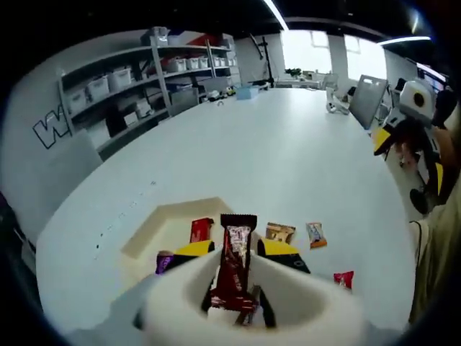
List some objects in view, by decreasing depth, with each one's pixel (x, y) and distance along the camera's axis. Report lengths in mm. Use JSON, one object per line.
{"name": "white plastic bin", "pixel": [223, 61], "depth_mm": 3058}
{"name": "green potted plant", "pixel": [295, 73], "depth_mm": 2791}
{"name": "white plastic bin", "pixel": [203, 61], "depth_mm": 2484}
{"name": "white plastic bin", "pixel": [192, 63], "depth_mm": 2253}
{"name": "white plastic bin", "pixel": [179, 64], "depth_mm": 2070}
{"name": "gray office chair", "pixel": [181, 101], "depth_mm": 1972}
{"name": "blue box", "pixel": [251, 92], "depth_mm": 1048}
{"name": "beige hexagonal tray", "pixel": [168, 227], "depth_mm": 234}
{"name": "purple wrapped candy", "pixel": [163, 257], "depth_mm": 173}

